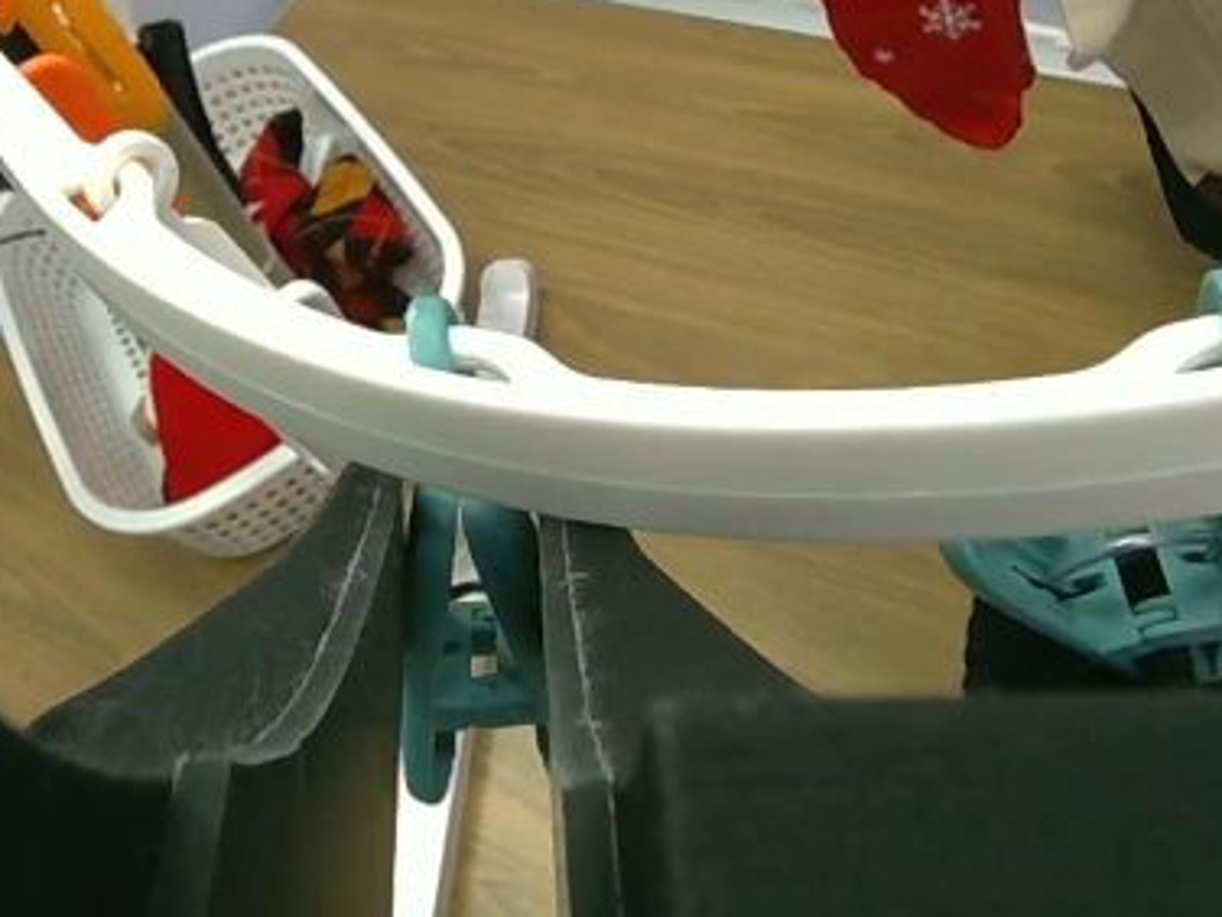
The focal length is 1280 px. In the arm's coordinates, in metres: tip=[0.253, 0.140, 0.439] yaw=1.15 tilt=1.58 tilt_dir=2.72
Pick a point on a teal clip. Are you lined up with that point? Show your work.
Teal clip: at (476, 642)
Where the gripper would land if it went straight down: (479, 474)
Offset right in the picture ≈ 0.003 m
Offset up in the picture ≈ -0.024 m
Picture right, in the arm's axes = (cos(yaw), sin(yaw)) = (cos(1.15), sin(1.15)) = (0.408, 0.913)
Picture up, in the arm's axes = (-sin(yaw), cos(yaw)) = (-0.913, 0.408)
Move = offset right × picture right + offset up × picture up = 0.003 × (0.408, 0.913) + (-0.024) × (-0.913, 0.408) = (0.023, -0.007) m
New position = tip + move = (0.253, 0.140) + (0.023, -0.007) = (0.276, 0.133) m
Distance to move = √(0.023² + (-0.007)²) = 0.024 m
Lined up (within 0.02 m)? 0.024 ≥ 0.02, so no
